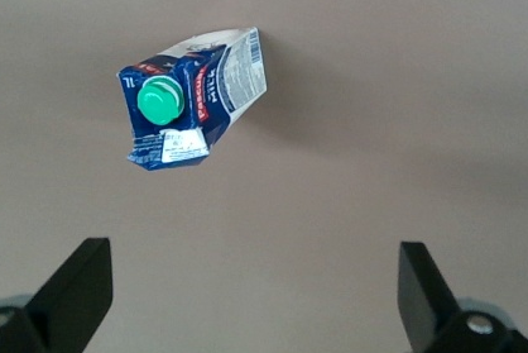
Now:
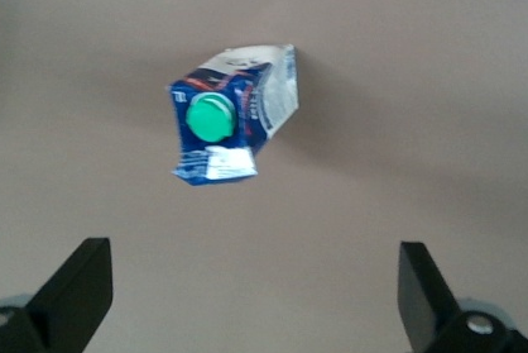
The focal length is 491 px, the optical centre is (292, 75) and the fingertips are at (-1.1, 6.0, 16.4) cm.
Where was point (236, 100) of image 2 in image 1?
[185, 81]
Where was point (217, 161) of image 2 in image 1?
[171, 144]
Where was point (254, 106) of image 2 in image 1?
[213, 89]
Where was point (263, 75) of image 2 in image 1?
[221, 57]
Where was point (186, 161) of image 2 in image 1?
[139, 146]
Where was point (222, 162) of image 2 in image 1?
[175, 145]
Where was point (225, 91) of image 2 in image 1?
[173, 73]
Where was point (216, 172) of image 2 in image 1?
[169, 155]
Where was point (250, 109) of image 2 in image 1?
[209, 92]
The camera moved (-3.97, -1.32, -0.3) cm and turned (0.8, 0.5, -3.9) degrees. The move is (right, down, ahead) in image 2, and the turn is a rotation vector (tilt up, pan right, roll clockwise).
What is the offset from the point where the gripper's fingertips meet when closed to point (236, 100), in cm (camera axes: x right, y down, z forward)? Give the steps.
Match in image 1: (185, 81)
Lens distortion: small
With the camera's turn undone = (185, 81) rotated by (-0.8, -0.5, 3.9) degrees = (180, 80)
Parallax in x = 180 − 236 = -56 px
Pixels from centre = 180 − 292 = -112 px
Depth = (focal length × move right − pixels from centre × move ahead) ÷ parallax = (491 × (-3.97) − (-112) × (-0.3)) ÷ (-56) = (-1949.27 − 33.6) ÷ (-56) = -1982.87 ÷ (-56) = 35.4 cm
Right of the camera = (x − centre x) × depth ÷ focal length = (236 − 292) × 35.4 ÷ 491 = -4.0 cm
Down from the camera = (y − centre y) × depth ÷ focal length = (100 − 75) × 35.4 ÷ 491 = 1.8 cm
Offset = (right, down, depth) − fingertips = (-4.0, 1.8, 35.4) − (-1.1, 6.0, 16.4) = (-2.9, -4.2, 19.0) cm
Between the fingers? no
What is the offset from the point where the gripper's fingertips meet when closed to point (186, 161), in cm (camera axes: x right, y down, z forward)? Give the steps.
Match in image 1: (139, 146)
Lens distortion: small
With the camera's turn undone = (139, 146) rotated by (-0.8, -0.5, 3.9) degrees = (129, 142)
Parallax in x = 129 − 186 = -57 px
Pixels from centre = 129 − 292 = -163 px
Depth = (focal length × move right − pixels from centre × move ahead) ÷ parallax = (491 × (-3.97) − (-163) × (-0.3)) ÷ (-57) = (-1949.27 − 48.9) ÷ (-57) = -1998.17 ÷ (-57) = 35.1 cm
Right of the camera = (x − centre x) × depth ÷ focal length = (186 − 292) × 35.1 ÷ 491 = -7.6 cm
Down from the camera = (y − centre y) × depth ÷ focal length = (161 − 75) × 35.1 ÷ 491 = 6.1 cm
Offset = (right, down, depth) − fingertips = (-7.6, 6.1, 35.1) − (-1.1, 6.0, 16.4) = (-6.5, 0.1, 18.7) cm
Between the fingers? no
